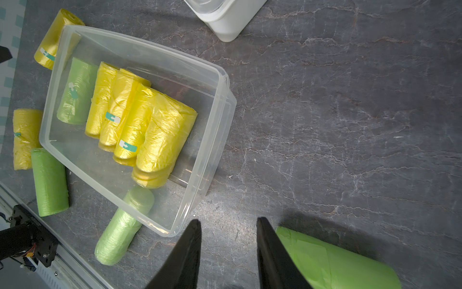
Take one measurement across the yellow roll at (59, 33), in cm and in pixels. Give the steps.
Physical size ≈ 13.5 cm
Endpoints: (38, 63), (74, 14)
Size in pixels = √((74 − 38)² + (63 − 14)²) = 61 px
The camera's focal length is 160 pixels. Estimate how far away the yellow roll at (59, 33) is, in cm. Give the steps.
Depth = focal length × physical size ÷ size in pixels = 160 × 13.5 ÷ 61 = 35.4 cm
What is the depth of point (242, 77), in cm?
26.0
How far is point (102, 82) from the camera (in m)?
0.30
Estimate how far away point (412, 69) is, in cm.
19.4
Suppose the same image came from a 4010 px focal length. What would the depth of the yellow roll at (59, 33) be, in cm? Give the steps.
Depth = focal length × physical size ÷ size in pixels = 4010 × 13.5 ÷ 61 = 887.5 cm
